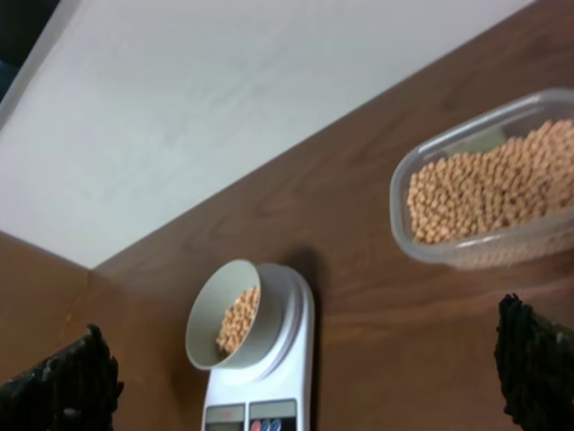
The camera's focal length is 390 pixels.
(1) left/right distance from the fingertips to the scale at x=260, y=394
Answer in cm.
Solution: left 3.4
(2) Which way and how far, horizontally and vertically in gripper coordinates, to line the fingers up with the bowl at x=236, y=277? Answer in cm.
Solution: left 6.7, down 18.5
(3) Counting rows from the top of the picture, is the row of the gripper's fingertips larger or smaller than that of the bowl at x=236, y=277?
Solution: larger
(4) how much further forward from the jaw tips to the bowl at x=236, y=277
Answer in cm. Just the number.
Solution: 31.1
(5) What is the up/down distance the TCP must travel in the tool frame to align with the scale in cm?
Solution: down 26.5
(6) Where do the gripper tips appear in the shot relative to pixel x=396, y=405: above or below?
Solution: above
